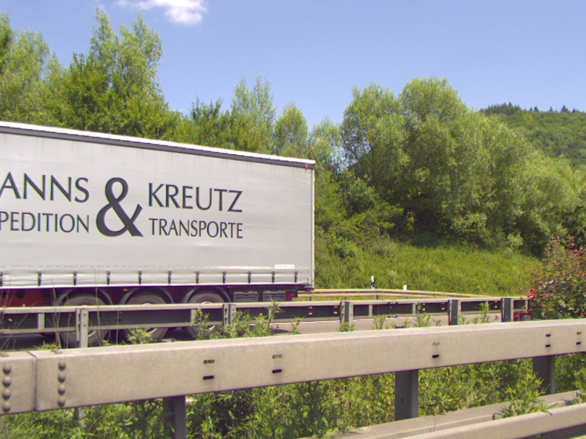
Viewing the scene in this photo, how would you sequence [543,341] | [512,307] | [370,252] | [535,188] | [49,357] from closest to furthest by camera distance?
1. [543,341]
2. [512,307]
3. [49,357]
4. [370,252]
5. [535,188]

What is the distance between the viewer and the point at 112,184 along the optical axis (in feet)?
34.9

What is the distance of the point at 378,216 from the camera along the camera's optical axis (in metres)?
36.6

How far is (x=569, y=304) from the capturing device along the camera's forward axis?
6.41 metres

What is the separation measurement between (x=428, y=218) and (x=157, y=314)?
39.0 meters

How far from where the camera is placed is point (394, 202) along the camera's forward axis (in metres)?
37.9

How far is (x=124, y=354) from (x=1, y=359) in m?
1.95

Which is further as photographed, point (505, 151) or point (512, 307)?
point (505, 151)

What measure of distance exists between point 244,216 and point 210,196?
974 millimetres

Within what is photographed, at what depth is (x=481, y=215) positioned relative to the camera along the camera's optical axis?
45314mm

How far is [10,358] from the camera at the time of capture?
328 inches

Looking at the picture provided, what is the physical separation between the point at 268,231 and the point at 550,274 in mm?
7102

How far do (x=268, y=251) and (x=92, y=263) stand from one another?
4.15 metres

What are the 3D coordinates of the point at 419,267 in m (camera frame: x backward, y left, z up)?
(-34.64, -7.39, -2.80)

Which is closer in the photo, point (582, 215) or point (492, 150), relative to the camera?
point (492, 150)

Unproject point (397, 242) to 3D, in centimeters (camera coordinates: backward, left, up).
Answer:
(-3710, -648, -145)

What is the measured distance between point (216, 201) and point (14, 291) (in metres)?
4.50

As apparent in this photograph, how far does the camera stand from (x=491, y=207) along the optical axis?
42456 mm

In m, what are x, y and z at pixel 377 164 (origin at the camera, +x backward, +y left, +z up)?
(-38.21, -5.35, 3.44)

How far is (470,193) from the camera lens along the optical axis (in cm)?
4042

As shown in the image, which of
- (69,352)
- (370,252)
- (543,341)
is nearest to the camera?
(543,341)

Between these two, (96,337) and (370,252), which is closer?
(96,337)

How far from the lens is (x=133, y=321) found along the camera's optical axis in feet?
14.6
